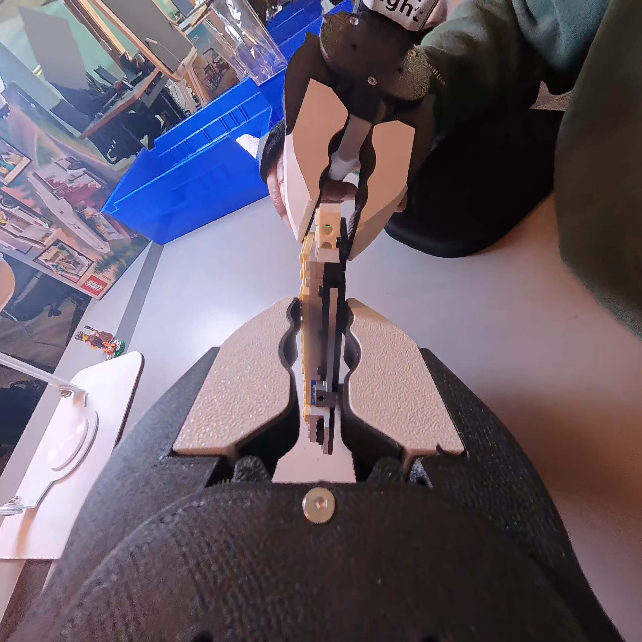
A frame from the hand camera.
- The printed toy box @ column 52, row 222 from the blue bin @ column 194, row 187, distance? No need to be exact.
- about 26 centimeters
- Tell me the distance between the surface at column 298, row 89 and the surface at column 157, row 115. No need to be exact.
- about 423 centimeters
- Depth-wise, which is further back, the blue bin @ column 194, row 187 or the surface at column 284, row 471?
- the blue bin @ column 194, row 187
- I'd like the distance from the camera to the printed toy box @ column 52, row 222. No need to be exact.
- about 46 centimeters
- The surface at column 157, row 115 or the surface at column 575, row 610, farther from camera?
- the surface at column 157, row 115
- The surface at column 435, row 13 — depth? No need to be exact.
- about 46 centimeters
